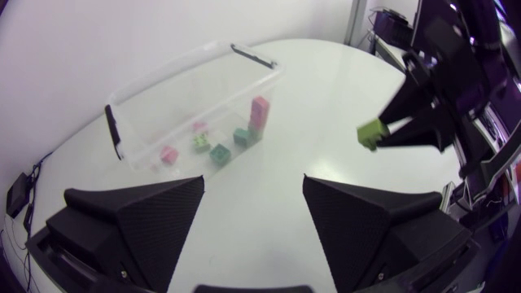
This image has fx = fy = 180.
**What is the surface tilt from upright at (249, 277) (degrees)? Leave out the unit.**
90

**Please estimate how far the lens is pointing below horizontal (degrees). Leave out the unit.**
54

